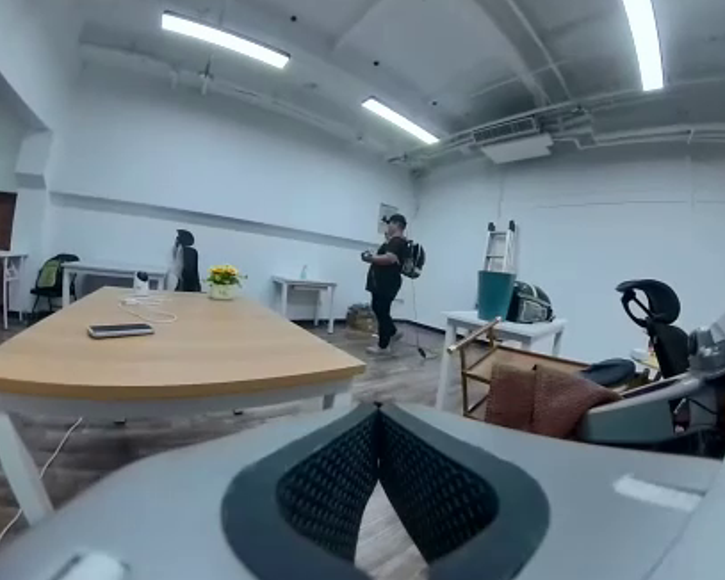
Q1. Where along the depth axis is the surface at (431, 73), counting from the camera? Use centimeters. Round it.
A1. 259 cm.

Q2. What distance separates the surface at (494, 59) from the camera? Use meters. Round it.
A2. 2.16 m.

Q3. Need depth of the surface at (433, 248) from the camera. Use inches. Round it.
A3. 186 in.

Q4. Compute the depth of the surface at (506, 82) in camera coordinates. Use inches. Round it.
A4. 92 in.

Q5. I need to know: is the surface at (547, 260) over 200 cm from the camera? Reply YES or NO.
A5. YES.

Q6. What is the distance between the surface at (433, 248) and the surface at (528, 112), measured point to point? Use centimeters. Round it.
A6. 274 cm.

